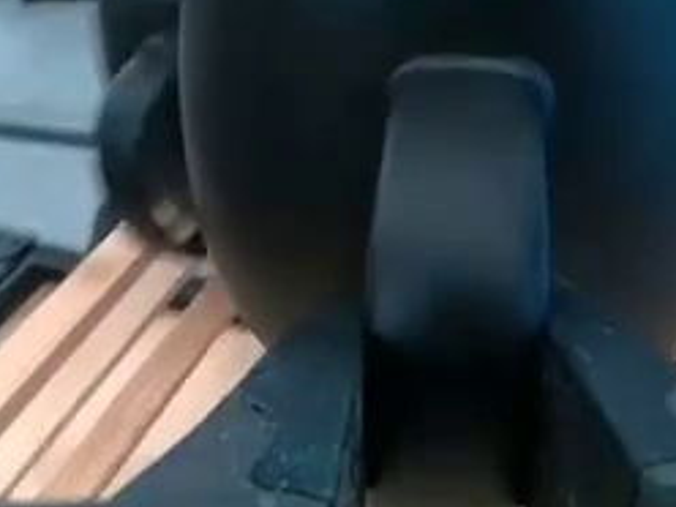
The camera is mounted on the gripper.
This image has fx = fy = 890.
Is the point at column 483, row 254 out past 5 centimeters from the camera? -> Yes.
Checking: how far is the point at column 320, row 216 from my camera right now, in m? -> 0.121 meters.
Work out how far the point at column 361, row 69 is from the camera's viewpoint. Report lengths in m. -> 0.107 meters.
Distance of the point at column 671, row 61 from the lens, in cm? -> 10.7 centimeters.
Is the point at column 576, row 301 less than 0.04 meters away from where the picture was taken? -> No.
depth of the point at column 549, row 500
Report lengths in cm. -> 8.0 centimeters.
